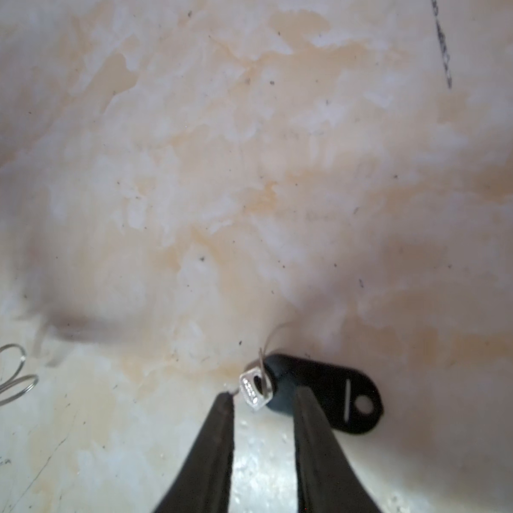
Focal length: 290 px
In Hebrew reading order, which of the keys near (x=253, y=390) or the black tag near (x=334, y=384) would be read last?
Answer:
The keys
True or false: from the camera, it is false that the keys near (x=253, y=390) is left of the black tag near (x=334, y=384)?
Answer:
False
